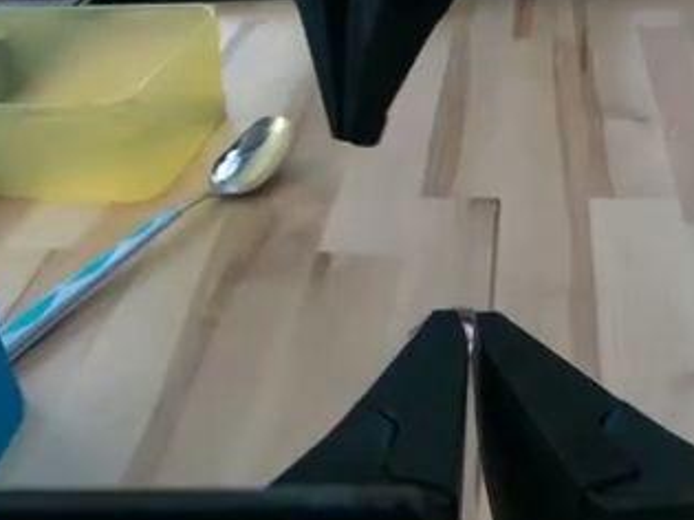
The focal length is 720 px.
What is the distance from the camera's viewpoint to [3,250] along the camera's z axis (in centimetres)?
39.3

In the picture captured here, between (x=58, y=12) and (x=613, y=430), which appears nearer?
(x=613, y=430)

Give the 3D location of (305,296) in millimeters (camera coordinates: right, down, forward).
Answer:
(-18, 16, 330)

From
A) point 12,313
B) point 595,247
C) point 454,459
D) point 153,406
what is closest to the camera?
point 454,459

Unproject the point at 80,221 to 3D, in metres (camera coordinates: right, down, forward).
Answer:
(-0.145, -0.022, 0.402)

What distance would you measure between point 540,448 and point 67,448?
0.258 metres

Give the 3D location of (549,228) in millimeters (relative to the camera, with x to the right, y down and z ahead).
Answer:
(98, -15, 337)

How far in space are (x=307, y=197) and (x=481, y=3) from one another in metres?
0.259

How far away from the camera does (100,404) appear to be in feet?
0.994

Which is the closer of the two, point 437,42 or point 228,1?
point 437,42

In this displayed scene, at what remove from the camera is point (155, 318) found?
0.334 m

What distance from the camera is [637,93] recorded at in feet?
1.349

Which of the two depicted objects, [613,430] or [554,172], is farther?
[554,172]

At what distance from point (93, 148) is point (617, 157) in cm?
28.0

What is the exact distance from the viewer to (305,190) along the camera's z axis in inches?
15.36

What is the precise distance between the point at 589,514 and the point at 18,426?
0.288m

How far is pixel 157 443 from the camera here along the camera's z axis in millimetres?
283

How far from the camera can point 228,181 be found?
39.0 centimetres

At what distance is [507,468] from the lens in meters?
0.082

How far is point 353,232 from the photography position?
1.174ft

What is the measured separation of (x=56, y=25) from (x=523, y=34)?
1.056 ft

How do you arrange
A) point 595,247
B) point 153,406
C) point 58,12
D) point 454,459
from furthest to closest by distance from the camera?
point 58,12 > point 595,247 > point 153,406 > point 454,459
